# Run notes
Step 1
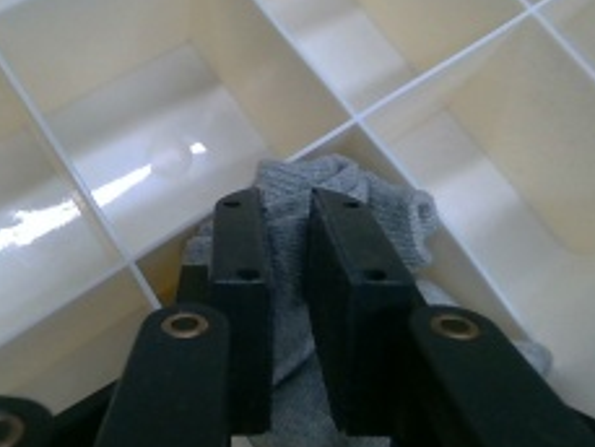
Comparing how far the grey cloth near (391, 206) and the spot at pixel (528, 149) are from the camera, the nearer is the grey cloth near (391, 206).
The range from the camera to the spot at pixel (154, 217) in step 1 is 158 mm.
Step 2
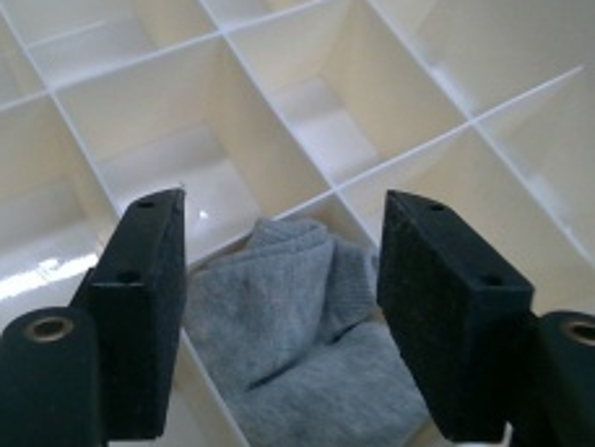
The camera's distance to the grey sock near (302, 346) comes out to 149 mm.
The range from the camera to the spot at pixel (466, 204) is 207 mm.
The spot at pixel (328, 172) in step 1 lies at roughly 105 mm from the camera.
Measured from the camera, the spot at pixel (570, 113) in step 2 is 222 mm away.
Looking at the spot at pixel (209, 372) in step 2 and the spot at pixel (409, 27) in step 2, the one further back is the spot at pixel (409, 27) in step 2.
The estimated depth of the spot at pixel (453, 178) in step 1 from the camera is 181 mm.
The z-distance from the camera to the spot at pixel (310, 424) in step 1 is 91 mm.
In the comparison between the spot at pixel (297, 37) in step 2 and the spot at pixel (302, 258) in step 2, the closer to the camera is the spot at pixel (302, 258) in step 2.
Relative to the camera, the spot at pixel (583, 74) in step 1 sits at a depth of 142 mm.
